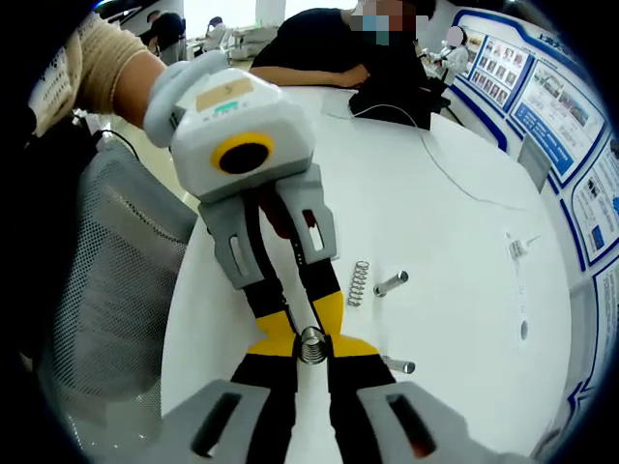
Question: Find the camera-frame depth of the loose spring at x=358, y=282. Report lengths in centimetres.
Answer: 22.6 cm

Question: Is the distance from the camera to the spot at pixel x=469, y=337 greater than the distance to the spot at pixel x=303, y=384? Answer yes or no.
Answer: yes

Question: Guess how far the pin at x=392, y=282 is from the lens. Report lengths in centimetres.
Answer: 18.7 cm

